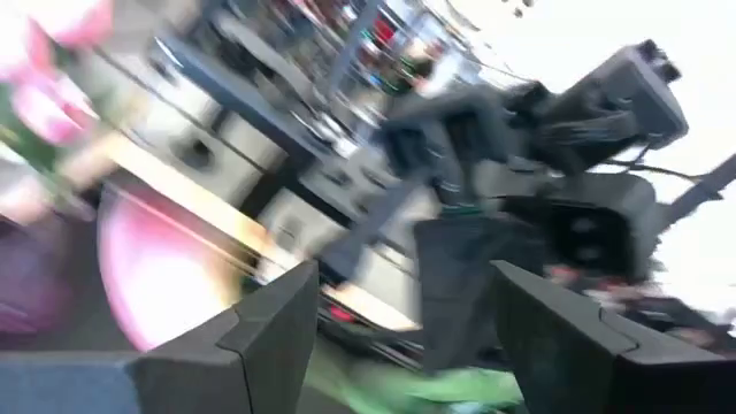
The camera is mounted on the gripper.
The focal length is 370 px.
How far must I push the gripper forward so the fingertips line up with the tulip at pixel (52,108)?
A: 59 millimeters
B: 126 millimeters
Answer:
B
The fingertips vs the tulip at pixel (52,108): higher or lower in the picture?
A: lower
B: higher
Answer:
A
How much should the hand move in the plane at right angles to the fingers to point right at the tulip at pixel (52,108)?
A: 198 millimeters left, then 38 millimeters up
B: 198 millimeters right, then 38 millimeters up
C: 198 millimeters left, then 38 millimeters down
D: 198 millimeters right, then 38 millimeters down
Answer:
A
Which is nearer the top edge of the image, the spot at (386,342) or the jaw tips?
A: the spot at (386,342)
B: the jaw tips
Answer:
B
